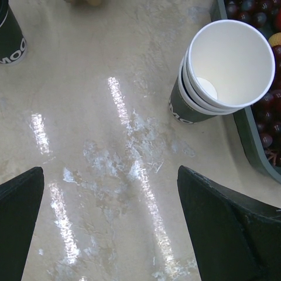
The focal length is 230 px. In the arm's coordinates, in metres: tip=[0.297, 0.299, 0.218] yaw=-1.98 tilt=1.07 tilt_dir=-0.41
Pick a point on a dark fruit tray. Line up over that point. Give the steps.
Dark fruit tray: at (257, 152)
Spot straight below the gripper: (111, 181)
Offset right in the picture ≈ 0.187 m
Offset up in the picture ≈ 0.034 m
Picture right, in the arm's axes = (cos(yaw), sin(yaw)) = (cos(-1.98), sin(-1.98)) = (-0.398, -0.917)
Picture up, in the arm's axes = (-sin(yaw), cos(yaw)) = (0.917, -0.398)
Move = offset right × picture right + offset up × picture up = 0.187 × (-0.398, -0.917) + 0.034 × (0.917, -0.398) = (-0.043, -0.185) m
Target = tip + move = (0.297, 0.299) + (-0.043, -0.185) = (0.254, 0.114) m
Length of the move = √((-0.043)² + (-0.185)²) = 0.190 m
Lined up already (within 0.02 m)? 0.190 ≥ 0.02, so no
